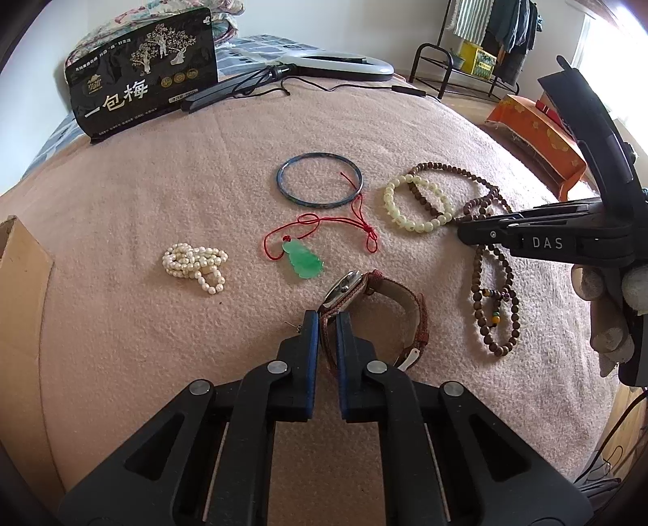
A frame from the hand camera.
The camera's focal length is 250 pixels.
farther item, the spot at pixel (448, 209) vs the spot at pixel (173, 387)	spot at pixel (448, 209)
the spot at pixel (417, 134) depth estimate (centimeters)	27.1
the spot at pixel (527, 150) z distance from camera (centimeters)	110.7
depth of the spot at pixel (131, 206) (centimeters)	16.7
